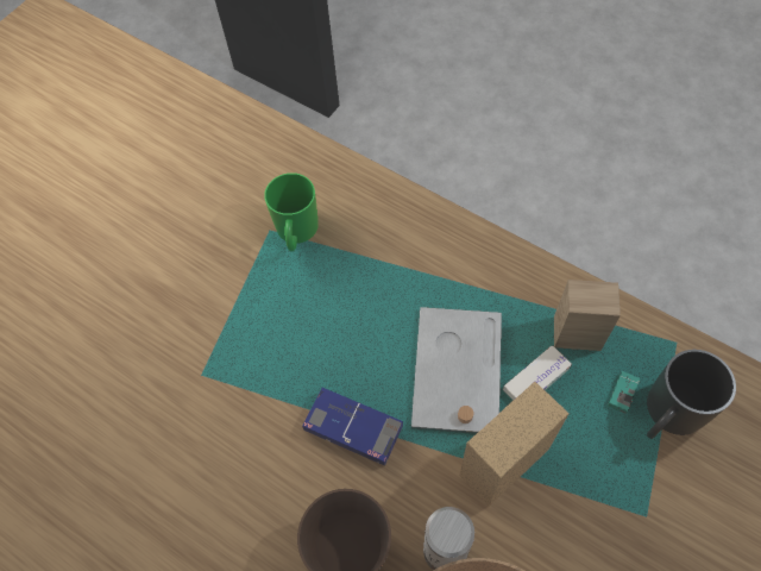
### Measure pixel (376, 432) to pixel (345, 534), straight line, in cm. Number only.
13.2

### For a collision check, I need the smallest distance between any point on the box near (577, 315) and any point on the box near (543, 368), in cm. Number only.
0.6

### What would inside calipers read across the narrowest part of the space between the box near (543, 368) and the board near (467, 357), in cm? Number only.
0.5

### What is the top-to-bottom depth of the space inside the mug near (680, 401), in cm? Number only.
8.9

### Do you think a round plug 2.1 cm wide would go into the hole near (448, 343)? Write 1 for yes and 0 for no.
1

